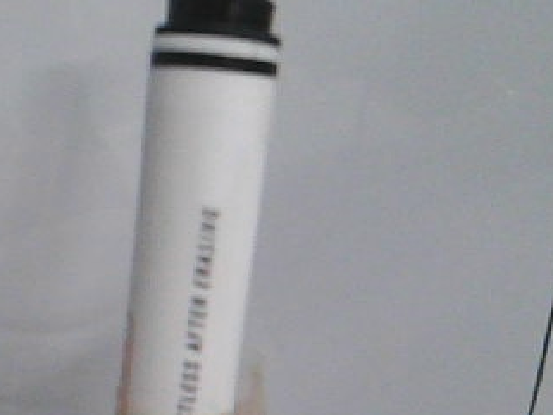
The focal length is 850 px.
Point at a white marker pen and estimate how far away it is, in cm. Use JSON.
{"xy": [216, 50], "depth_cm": 9.1}
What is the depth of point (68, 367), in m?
0.166
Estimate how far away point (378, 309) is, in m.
0.205
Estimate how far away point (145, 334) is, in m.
0.100
